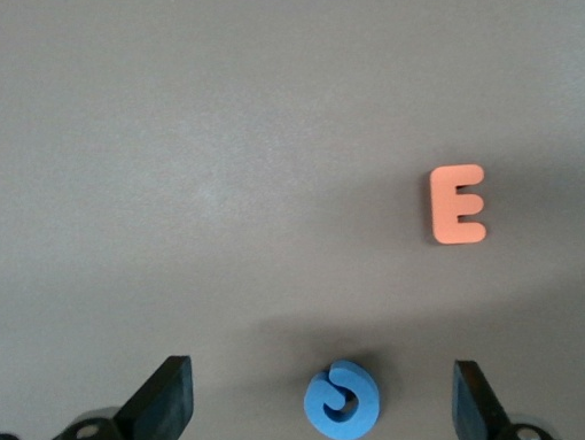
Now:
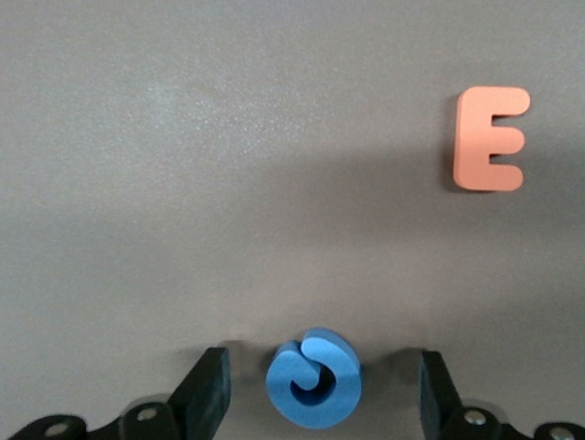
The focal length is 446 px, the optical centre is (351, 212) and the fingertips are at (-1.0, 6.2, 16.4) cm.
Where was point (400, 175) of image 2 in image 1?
[392, 236]
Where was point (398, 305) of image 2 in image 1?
[402, 337]
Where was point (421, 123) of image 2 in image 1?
[403, 195]
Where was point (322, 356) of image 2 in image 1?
[346, 382]
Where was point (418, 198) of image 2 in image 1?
[407, 252]
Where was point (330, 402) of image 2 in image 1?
[356, 418]
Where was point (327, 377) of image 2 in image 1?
[351, 399]
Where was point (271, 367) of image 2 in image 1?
[307, 393]
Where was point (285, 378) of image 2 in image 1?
[318, 401]
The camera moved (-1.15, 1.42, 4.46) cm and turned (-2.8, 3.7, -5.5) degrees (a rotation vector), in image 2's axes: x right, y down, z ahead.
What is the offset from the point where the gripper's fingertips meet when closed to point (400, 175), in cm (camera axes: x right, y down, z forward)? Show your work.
Same point in image 1: (392, 236)
Lens distortion: small
Without the rotation = (392, 236) rotated by (2.8, -3.7, 5.5) degrees = (362, 217)
Shift in y = 217 - 175 = 42 px
Pixels from centre = 217 - 212 = 5 px
Depth = (focal length * move down - pixels from centre * move ahead) / shift = (446 * 1.42 - 5 * 4.46) / 42 = (633.32 - 22.3) / 42 = 611.02 / 42 = 14.5 cm
Right of the camera = (x - centre x) * depth / focal length = (400 - 351) * 14.5 / 446 = 1.6 cm
Down from the camera = (y - centre y) * depth / focal length = (175 - 212) * 14.5 / 446 = -1.2 cm
From the fingertips = (right, down, depth) - fingertips = (1.6, -1.2, 14.5) - (-1.0, 6.2, 16.4) = (2.6, -7.4, -1.9) cm
Between the fingers? no
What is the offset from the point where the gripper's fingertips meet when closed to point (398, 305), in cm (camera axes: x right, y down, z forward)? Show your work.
Same point in image 1: (402, 337)
Lens distortion: small
Without the rotation = (402, 337) rotated by (2.8, -3.7, 5.5) degrees = (362, 316)
Shift in x = 362 - 398 = -36 px
Pixels from centre = 362 - 351 = 11 px
Depth = (focal length * move right - pixels from centre * move ahead) / shift = (446 * (-1.15) - 11 * 4.46) / (-36) = (-512.9 - 49.06) / (-36) = -561.96 / (-36) = 15.6 cm
Right of the camera = (x - centre x) * depth / focal length = (398 - 351) * 15.6 / 446 = 1.6 cm
Down from the camera = (y - centre y) * depth / focal length = (305 - 212) * 15.6 / 446 = 3.3 cm
From the fingertips = (right, down, depth) - fingertips = (1.6, 3.3, 15.6) - (-1.0, 6.2, 16.4) = (2.6, -2.9, -0.8) cm
Between the fingers? no
